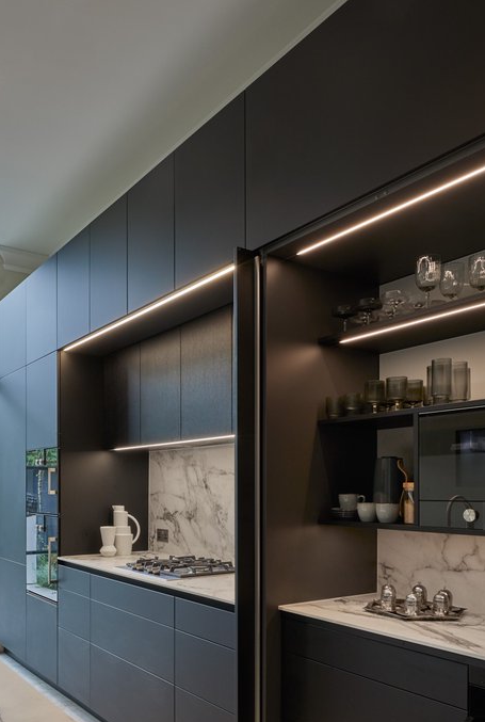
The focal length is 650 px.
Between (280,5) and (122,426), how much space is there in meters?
2.29

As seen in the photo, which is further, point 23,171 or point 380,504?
point 23,171

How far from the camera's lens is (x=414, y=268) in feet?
8.83

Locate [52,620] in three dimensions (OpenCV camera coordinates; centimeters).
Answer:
(-119, 163, 381)

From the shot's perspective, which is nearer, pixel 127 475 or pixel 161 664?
pixel 161 664

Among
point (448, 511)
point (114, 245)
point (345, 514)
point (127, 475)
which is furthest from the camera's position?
point (127, 475)

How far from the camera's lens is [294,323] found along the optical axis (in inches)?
101

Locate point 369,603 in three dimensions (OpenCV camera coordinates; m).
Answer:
(0.47, 0.91, 2.39)

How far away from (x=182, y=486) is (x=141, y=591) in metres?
0.96

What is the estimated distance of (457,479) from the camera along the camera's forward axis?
6.84 ft

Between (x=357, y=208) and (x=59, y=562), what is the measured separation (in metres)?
2.73

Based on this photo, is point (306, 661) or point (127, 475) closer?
point (306, 661)

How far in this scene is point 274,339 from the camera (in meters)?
2.49

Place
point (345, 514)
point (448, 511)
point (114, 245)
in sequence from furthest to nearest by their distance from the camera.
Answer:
point (114, 245) → point (345, 514) → point (448, 511)

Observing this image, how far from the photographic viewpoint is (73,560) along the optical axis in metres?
3.65

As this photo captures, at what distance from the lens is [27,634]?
13.7ft

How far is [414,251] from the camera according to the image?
8.20 feet

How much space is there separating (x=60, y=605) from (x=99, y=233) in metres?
2.21

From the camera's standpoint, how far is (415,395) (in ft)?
7.89

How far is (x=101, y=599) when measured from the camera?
129 inches

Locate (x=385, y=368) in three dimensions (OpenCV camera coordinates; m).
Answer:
(0.58, 0.05, 2.79)

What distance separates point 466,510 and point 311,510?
0.62 meters

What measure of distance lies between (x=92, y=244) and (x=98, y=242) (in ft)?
0.29
